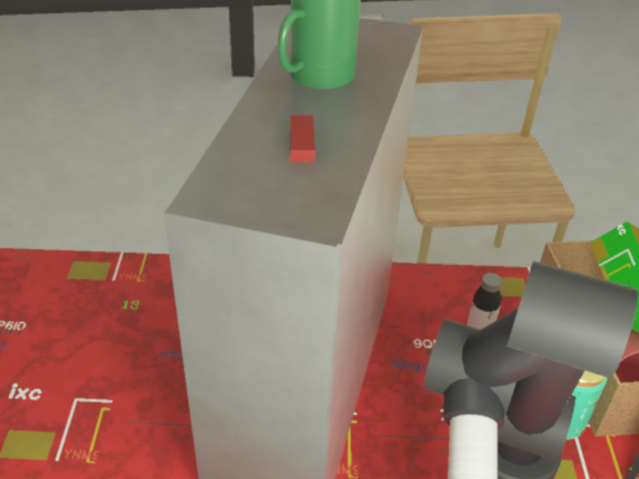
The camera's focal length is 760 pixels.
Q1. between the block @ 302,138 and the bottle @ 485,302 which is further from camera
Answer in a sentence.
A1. The bottle lies farther out.

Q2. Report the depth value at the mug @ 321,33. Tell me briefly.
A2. Roughly 85.9 centimetres.

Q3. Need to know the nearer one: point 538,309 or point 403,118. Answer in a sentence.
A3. Point 538,309 is closer to the camera.

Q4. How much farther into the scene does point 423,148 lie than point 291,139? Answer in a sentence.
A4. Depth difference is 156.5 centimetres.

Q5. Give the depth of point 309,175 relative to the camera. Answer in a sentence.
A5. It's about 77.3 centimetres away.

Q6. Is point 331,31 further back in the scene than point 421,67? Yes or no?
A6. No

